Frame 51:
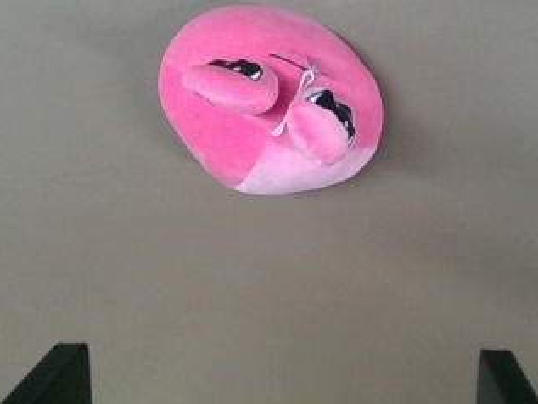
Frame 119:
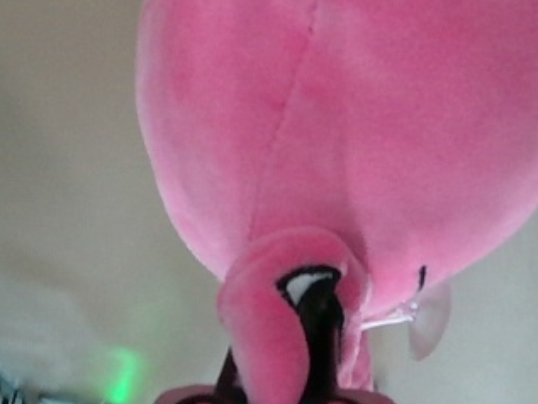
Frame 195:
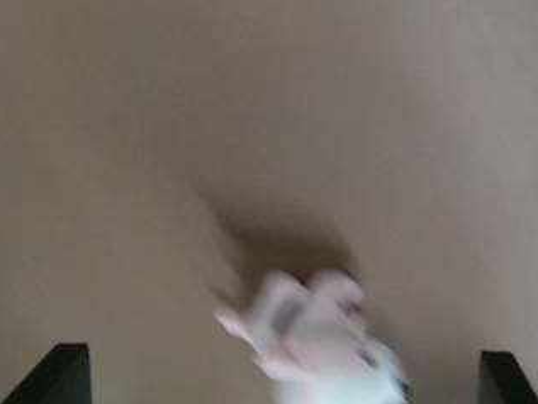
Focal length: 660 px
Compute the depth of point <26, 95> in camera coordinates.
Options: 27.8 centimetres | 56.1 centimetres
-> 56.1 centimetres
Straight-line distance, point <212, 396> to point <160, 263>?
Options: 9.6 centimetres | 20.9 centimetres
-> 20.9 centimetres
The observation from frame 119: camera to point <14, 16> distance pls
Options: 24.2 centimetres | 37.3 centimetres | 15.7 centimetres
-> 37.3 centimetres
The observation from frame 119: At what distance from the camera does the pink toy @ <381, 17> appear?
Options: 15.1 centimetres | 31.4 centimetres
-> 15.1 centimetres
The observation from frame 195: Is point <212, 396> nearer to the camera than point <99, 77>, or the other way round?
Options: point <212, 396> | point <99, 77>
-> point <99, 77>
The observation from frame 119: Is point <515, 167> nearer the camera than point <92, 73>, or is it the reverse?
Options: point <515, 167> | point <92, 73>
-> point <515, 167>
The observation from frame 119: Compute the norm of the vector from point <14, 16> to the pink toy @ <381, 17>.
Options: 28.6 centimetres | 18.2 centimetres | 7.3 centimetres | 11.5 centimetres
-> 28.6 centimetres
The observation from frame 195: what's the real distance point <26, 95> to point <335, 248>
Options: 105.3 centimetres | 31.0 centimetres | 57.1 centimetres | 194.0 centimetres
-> 31.0 centimetres
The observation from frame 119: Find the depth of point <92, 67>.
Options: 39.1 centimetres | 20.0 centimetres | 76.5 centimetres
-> 39.1 centimetres
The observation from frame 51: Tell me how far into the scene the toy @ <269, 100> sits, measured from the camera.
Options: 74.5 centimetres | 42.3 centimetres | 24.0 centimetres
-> 42.3 centimetres
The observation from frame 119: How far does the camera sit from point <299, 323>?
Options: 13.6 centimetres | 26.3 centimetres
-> 13.6 centimetres
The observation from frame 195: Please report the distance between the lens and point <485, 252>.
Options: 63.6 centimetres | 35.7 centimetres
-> 63.6 centimetres
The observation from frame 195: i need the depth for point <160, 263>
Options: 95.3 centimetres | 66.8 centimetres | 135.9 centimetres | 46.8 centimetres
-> 66.8 centimetres
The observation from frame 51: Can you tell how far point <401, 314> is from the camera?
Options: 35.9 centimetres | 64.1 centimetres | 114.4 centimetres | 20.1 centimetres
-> 64.1 centimetres
